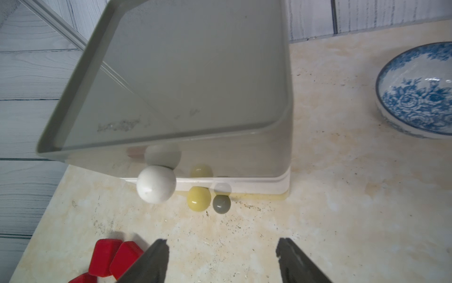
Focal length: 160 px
From the hand's current position, the red box at (107, 246) is to the left.
Counting only the direction the gripper points, the red box at (107, 246) is ahead of the jaw tips by 139 mm.
The gripper's vertical error to the red box at (107, 246), expressed in its own frame, is 212 mm down.
